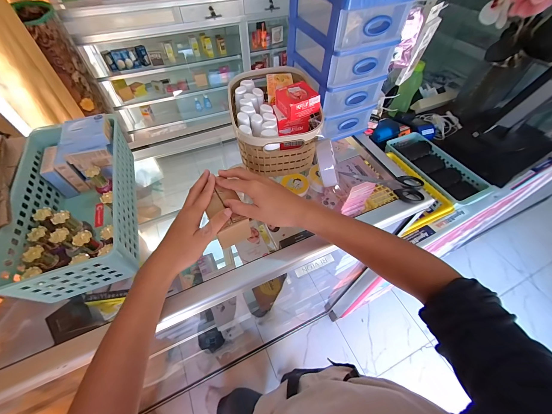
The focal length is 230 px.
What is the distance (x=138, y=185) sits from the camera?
170.2 centimetres

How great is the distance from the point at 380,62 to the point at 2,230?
62.1 centimetres

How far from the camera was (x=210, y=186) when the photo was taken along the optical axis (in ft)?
1.179

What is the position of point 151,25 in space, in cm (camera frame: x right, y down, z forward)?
(-77.3, -112.6, 145.3)

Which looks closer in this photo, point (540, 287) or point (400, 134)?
point (400, 134)

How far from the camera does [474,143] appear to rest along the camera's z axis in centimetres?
85.3

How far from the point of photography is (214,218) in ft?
1.046

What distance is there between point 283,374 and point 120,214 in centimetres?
112.6

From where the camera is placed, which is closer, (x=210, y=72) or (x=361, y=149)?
(x=361, y=149)

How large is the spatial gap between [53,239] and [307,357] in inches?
45.83

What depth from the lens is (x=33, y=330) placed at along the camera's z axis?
0.494 m

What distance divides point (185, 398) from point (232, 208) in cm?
118.4

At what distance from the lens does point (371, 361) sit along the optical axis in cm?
114.2

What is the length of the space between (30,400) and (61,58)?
123.0cm

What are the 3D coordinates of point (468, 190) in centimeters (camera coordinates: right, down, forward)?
(56.0, -4.9, 68.2)

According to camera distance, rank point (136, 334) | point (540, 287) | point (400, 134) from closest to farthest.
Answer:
1. point (136, 334)
2. point (400, 134)
3. point (540, 287)

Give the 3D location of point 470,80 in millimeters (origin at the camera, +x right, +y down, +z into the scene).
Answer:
(745, -485, 897)

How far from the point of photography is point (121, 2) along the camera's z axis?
1.307 m

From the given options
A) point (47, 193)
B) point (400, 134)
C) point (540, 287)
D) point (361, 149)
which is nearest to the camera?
point (47, 193)

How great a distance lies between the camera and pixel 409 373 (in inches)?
42.50

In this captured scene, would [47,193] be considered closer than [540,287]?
Yes

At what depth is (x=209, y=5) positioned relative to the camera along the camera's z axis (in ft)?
4.306

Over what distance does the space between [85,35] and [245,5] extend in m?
0.935
